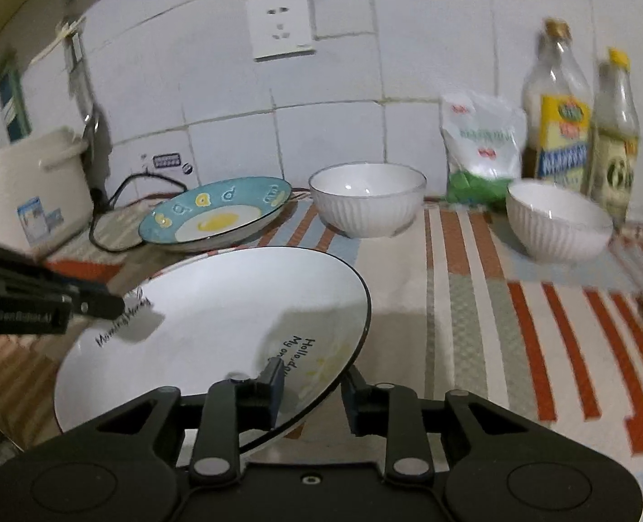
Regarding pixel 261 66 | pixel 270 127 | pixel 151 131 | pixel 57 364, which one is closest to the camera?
pixel 57 364

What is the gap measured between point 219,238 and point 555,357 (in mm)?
323

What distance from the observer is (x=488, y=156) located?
1.188 feet

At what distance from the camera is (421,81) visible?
0.373 meters

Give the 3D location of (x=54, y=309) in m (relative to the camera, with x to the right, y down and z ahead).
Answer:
(-0.126, 0.020, 0.121)

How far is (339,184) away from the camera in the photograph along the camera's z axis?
0.375 metres

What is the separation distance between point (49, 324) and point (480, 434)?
0.575 feet

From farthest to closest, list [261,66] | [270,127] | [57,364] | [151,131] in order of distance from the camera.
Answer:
[151,131]
[270,127]
[261,66]
[57,364]

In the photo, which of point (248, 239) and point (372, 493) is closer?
point (372, 493)

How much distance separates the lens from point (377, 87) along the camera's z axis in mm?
392

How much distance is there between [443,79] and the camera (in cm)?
36.3

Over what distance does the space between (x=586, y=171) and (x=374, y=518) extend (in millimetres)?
451

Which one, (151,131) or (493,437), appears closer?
(493,437)

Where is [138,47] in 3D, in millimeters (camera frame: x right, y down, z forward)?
(-292, -361, 412)

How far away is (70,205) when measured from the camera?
46.1 cm

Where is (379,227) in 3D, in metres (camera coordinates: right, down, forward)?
(0.055, -0.032, 0.320)

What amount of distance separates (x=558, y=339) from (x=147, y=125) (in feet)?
2.049

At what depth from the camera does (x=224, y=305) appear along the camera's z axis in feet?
0.762

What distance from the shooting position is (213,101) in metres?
0.448

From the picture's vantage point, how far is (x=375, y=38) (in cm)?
35.6

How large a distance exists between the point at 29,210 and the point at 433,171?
60.9 centimetres

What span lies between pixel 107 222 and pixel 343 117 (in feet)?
1.381

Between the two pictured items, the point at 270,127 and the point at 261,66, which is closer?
the point at 261,66
